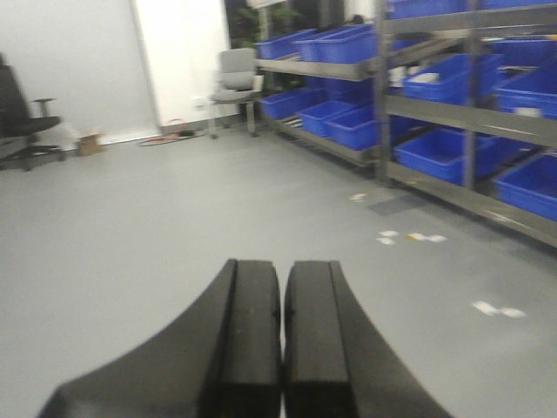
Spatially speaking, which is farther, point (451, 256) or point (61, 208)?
point (61, 208)

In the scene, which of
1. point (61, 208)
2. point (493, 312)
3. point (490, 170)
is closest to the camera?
point (493, 312)

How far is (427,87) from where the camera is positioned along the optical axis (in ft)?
7.192

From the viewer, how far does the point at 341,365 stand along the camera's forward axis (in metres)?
0.076

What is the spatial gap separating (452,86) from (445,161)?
52.5 cm

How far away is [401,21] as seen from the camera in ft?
7.595

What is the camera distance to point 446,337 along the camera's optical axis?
143.4 cm

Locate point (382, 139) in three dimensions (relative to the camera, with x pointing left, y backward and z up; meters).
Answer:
(-0.711, -2.668, 0.309)

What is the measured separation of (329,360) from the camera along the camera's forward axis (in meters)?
0.078

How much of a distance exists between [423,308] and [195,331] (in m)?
1.664

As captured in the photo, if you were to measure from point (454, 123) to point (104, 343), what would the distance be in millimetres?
1803

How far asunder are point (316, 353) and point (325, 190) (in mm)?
2770

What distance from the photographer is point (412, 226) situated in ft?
7.223

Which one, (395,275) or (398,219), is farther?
(398,219)

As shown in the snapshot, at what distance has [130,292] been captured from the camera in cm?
191.9

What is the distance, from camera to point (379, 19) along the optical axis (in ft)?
7.950

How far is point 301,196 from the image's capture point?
2.770 metres

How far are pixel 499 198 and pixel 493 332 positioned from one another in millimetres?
727

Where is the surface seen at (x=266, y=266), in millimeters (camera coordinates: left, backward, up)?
(0, -113, -20)

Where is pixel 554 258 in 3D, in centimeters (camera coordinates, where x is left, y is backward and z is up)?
(-119.6, -180.5, -28.5)

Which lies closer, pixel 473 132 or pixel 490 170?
pixel 473 132

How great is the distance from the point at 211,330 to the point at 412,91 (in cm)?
242.8

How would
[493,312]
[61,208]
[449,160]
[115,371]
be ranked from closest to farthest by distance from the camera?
[115,371] → [493,312] → [449,160] → [61,208]
